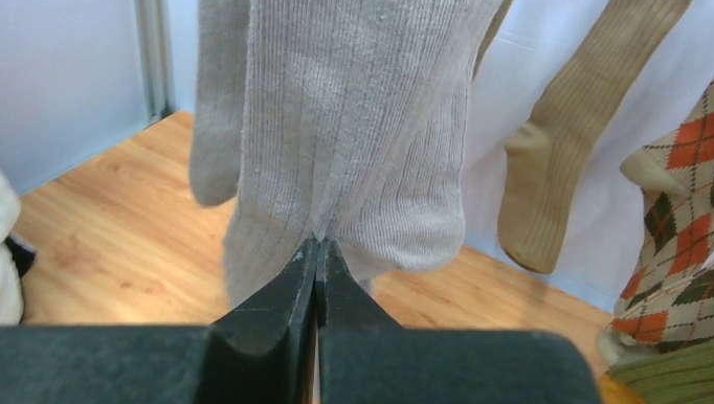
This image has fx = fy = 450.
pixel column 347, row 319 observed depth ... 82 mm
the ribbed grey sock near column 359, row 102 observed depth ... 142 mm
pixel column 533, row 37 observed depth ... 415 mm
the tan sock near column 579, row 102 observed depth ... 374 mm
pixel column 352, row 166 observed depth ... 146 mm
